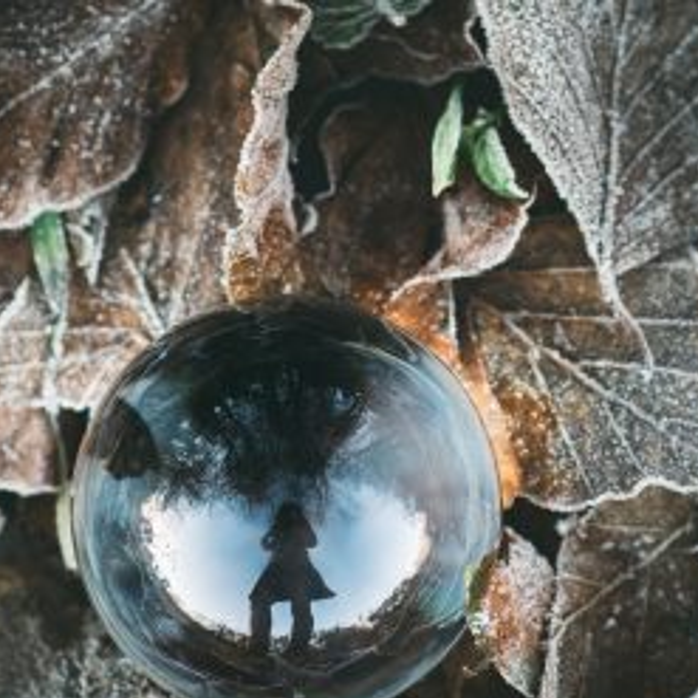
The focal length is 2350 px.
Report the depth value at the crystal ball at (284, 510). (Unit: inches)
The depth is 16 inches.
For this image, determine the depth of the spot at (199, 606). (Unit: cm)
The spot at (199, 606) sits about 42 centimetres away.
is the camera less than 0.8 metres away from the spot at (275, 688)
Yes
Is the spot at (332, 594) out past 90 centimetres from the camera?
No
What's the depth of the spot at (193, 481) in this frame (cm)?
Around 42 centimetres.
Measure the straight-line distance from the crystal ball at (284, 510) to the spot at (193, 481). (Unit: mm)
~17 millimetres
